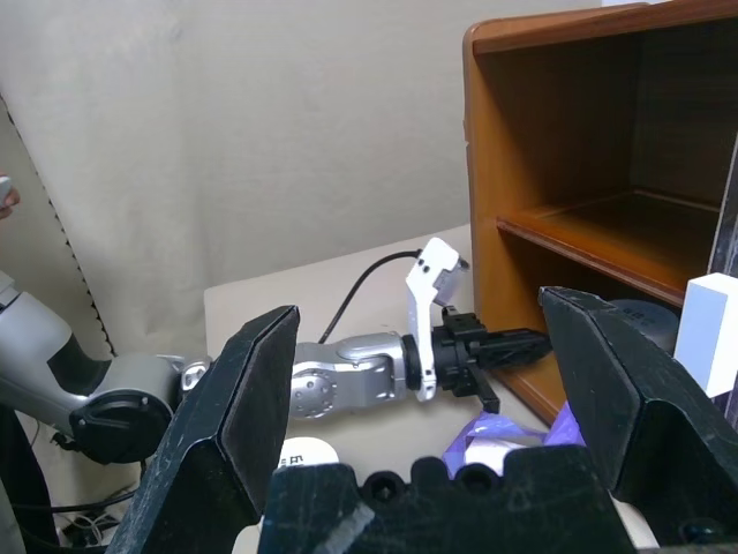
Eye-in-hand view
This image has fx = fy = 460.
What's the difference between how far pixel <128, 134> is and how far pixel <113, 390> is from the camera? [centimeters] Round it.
31 cm.
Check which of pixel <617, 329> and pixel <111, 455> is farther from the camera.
Pixel <111, 455>, I'd say.
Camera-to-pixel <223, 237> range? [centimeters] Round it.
About 75 cm from the camera.
